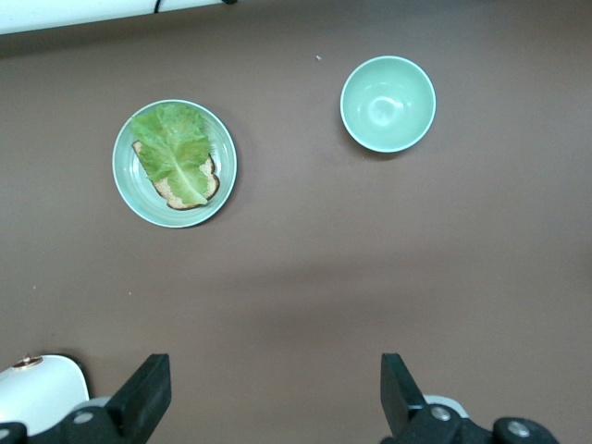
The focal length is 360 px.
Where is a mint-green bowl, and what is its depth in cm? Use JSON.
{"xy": [387, 94], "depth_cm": 54.3}
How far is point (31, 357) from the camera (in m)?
0.596
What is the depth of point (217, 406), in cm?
61.0
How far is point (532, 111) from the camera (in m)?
0.548
